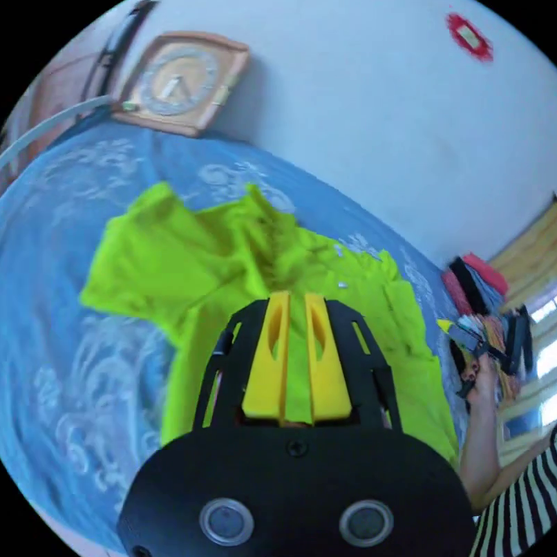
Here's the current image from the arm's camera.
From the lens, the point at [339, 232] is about 547 millimetres away.
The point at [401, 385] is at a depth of 294 millimetres.
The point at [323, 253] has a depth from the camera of 409 millimetres.
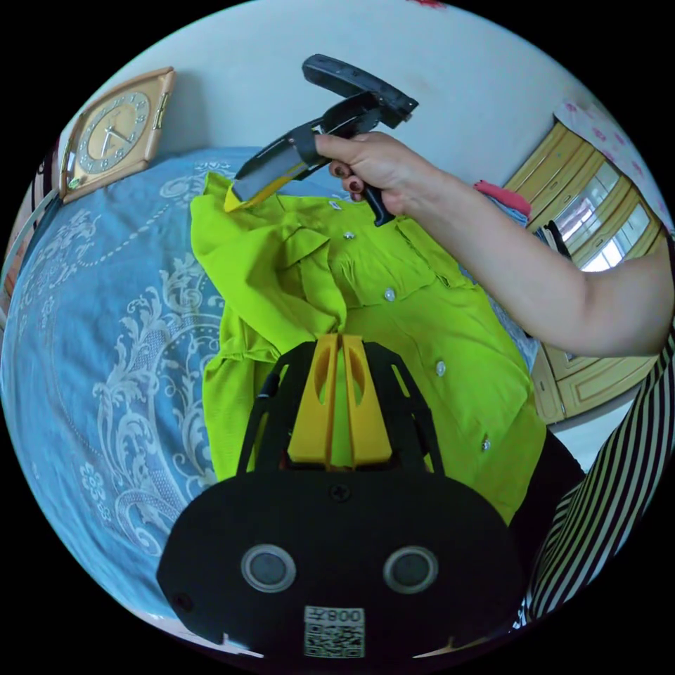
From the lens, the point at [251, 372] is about 171 millimetres away.
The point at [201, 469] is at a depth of 120 millimetres.
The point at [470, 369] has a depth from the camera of 293 millimetres.
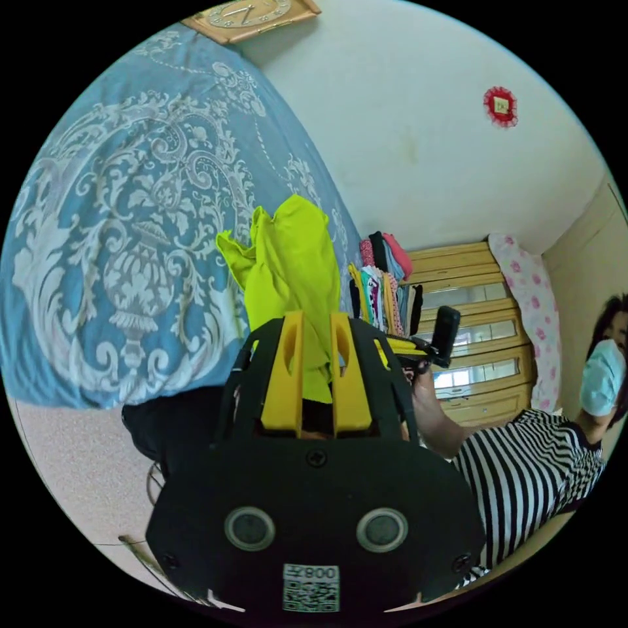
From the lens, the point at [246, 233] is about 262 millimetres away.
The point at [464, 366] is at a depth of 1338 millimetres.
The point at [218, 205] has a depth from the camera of 209 millimetres.
